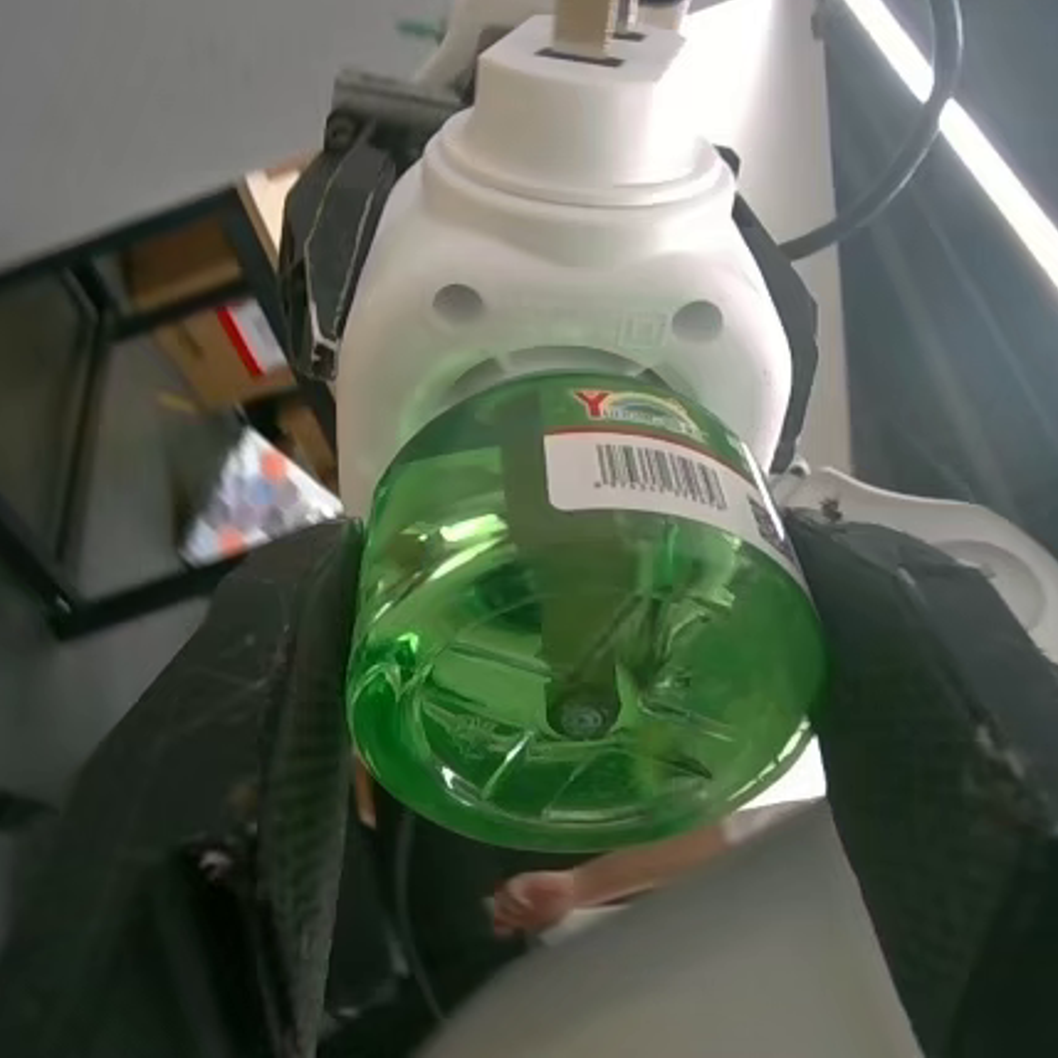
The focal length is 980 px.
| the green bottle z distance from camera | 8.2cm |
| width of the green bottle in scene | 3.8cm |
